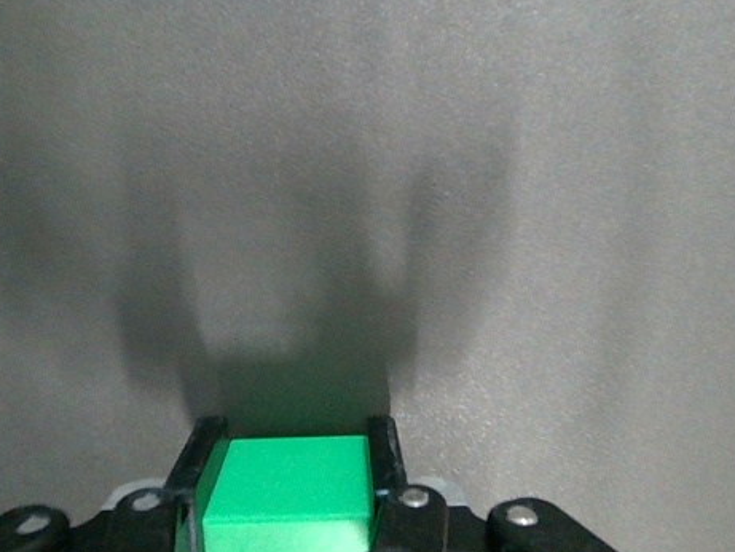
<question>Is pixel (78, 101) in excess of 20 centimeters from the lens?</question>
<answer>nope</answer>
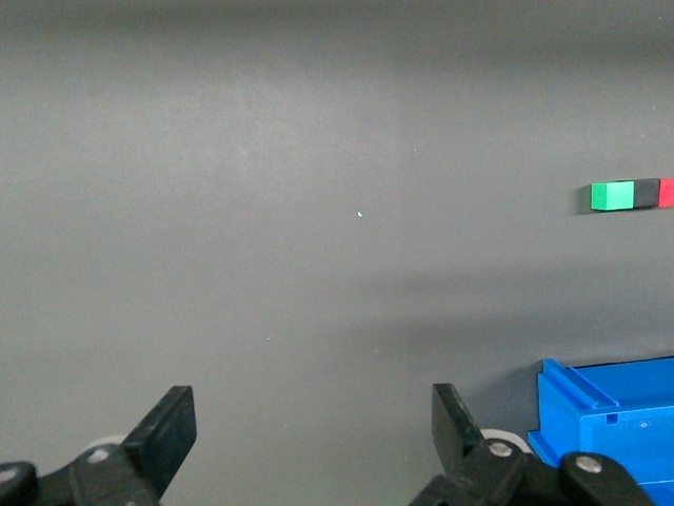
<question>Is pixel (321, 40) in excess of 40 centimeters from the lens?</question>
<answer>yep</answer>
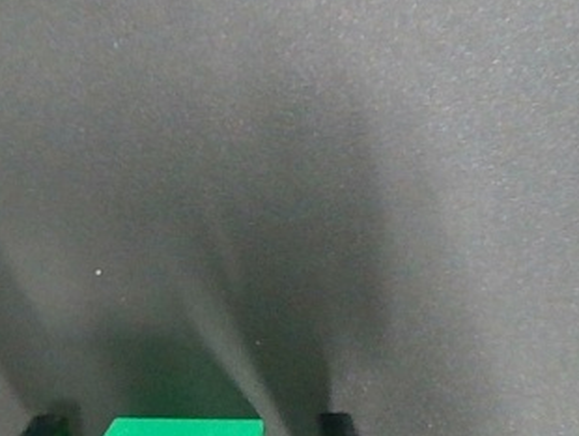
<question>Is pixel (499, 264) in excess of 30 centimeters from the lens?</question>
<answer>nope</answer>
